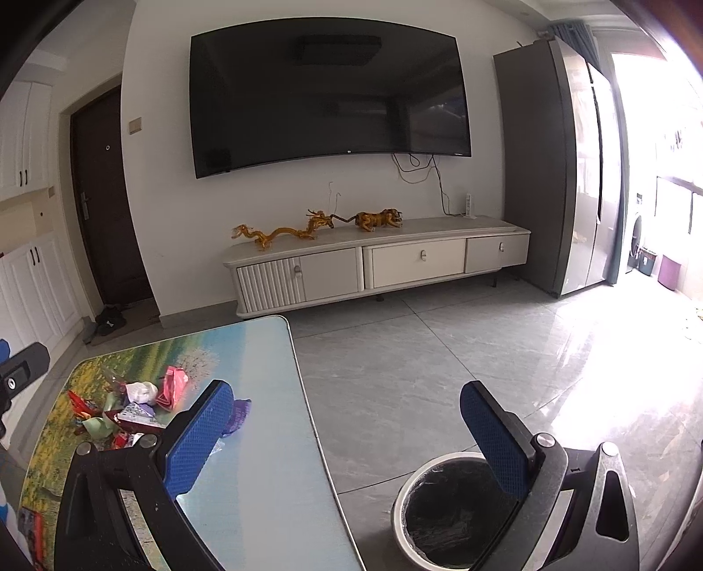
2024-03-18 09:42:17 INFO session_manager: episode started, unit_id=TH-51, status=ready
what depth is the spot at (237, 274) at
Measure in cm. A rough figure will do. around 114 centimetres
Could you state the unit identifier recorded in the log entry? TH-51
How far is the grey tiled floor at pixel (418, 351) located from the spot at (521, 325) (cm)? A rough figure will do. around 62 centimetres
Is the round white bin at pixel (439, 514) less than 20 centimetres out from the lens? no
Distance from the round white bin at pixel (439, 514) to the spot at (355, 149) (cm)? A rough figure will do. around 151 centimetres
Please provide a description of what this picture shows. The picture shows a living room viewed from behind two blue-padded gripper fingers, with a table holding crumpled wrappers, a lined bin, a wall-mounted television above a low cabinet, and a tall grey refrigerator.
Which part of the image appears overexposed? The bright area on the right side of the image appears overexposed.
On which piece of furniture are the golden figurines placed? The golden figurines are on the long, low cabinet beneath the television.
